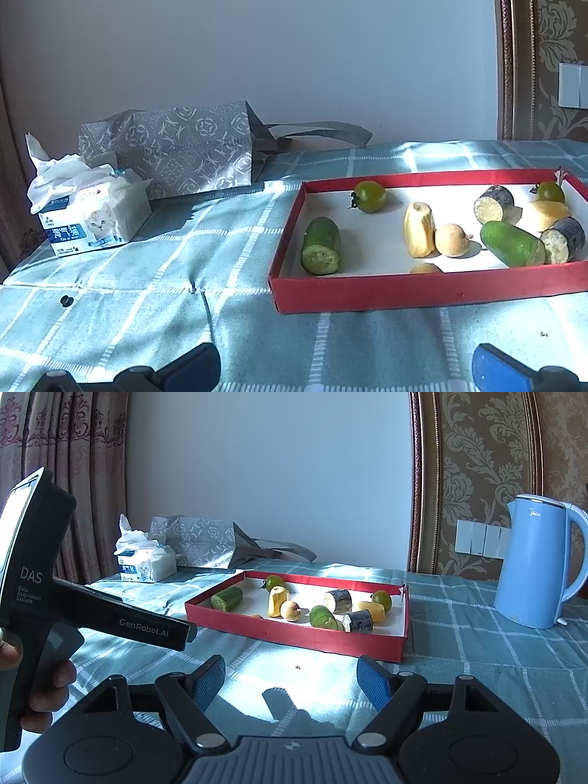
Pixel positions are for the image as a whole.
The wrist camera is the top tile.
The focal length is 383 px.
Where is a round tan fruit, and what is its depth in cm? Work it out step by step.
Location: (451, 241)
Opposite edges: (434, 240), (468, 240)
Size in the image = 468 - 434 = 34 px
Real size ≈ 3.0 cm
Distance from the camera = focal length × real size / size in the image = 383 × 3.0 / 34 = 33.8 cm
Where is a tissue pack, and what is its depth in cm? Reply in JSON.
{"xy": [93, 217], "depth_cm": 38.6}
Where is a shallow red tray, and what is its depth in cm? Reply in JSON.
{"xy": [456, 289], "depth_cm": 26.7}
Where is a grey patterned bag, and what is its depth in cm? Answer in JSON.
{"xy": [174, 154], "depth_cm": 48.9}
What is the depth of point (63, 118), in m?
0.755
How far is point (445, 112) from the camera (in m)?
0.732
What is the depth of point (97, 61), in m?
0.683
